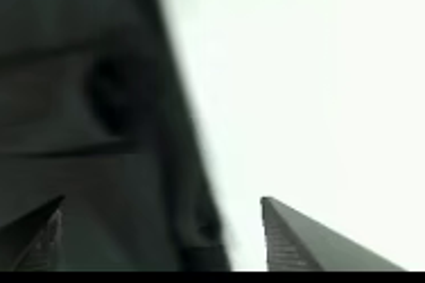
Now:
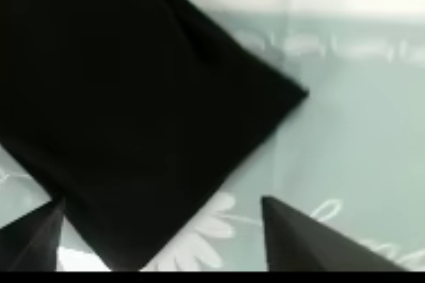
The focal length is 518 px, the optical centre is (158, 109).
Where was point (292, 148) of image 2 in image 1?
out of view
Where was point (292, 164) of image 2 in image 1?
out of view
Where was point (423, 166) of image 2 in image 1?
out of view
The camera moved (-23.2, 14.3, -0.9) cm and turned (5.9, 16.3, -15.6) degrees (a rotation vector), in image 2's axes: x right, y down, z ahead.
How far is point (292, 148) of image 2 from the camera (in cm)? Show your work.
Match in image 1: out of view, so can't triangulate
Depth by eye ~ 31.0 cm
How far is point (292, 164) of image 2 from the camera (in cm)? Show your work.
Match in image 1: out of view, so can't triangulate
Depth by eye ~ 31.1 cm
